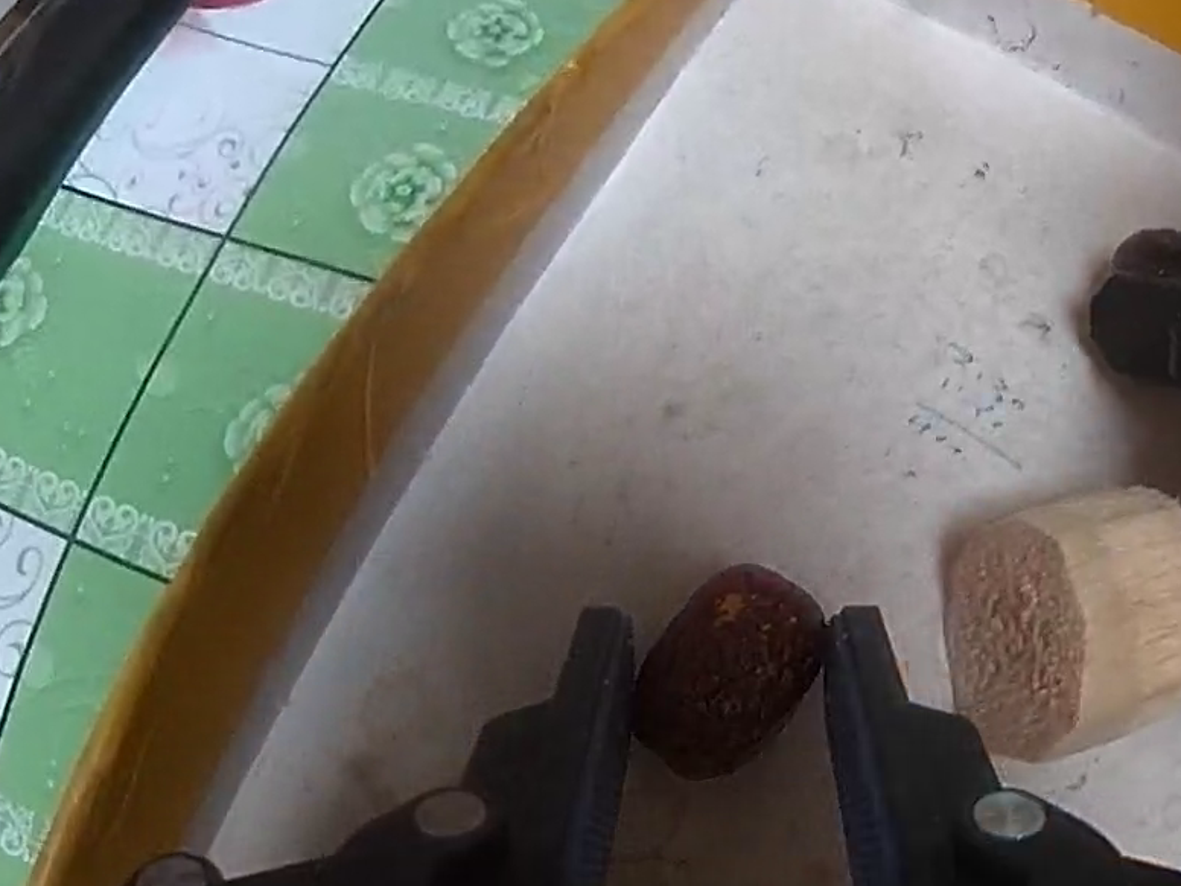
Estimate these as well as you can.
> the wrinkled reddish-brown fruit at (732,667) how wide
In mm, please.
Approximately 21 millimetres
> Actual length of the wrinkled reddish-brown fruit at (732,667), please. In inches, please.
Approximately 1.2 inches
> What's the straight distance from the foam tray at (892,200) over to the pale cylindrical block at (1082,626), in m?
Approximately 0.097 metres
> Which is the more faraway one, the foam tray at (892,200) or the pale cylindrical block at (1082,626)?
The foam tray
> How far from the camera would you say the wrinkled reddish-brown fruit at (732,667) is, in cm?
Approximately 11.7 centimetres
